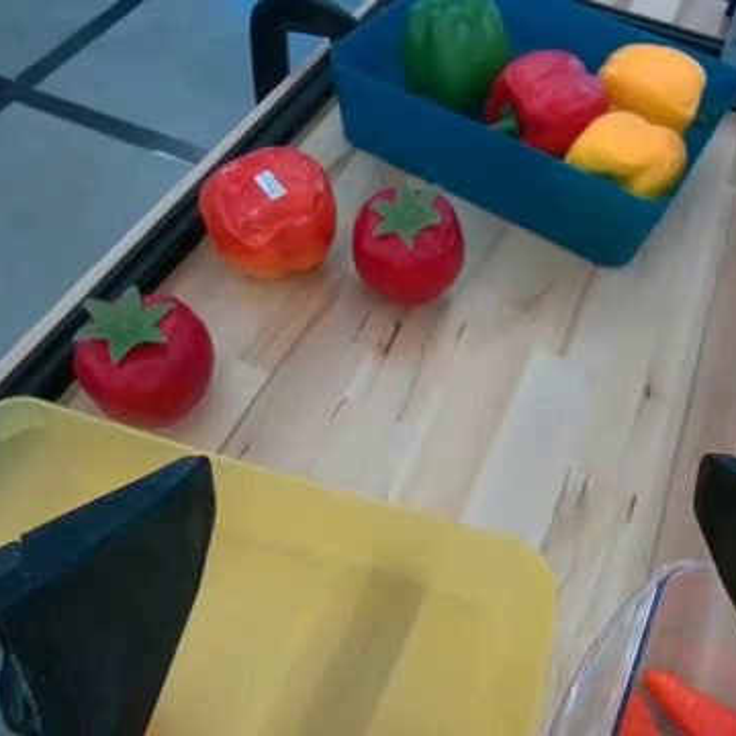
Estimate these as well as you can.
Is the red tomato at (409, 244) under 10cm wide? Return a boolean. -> true
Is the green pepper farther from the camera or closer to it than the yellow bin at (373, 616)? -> farther
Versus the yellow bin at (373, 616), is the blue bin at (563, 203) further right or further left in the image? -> right
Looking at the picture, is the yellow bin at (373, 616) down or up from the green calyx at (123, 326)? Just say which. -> down
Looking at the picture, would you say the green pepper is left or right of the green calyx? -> right
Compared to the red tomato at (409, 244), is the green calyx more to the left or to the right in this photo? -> left
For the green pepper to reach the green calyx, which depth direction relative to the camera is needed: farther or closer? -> closer
